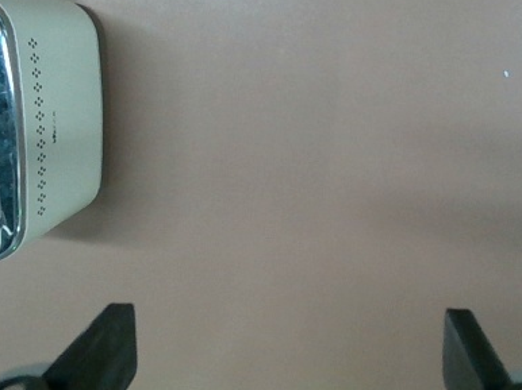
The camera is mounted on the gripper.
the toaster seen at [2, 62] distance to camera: 0.44 meters
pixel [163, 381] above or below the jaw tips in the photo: Below
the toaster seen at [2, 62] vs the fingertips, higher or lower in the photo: Higher
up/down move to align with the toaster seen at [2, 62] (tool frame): 0.10 meters up
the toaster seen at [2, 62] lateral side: Left
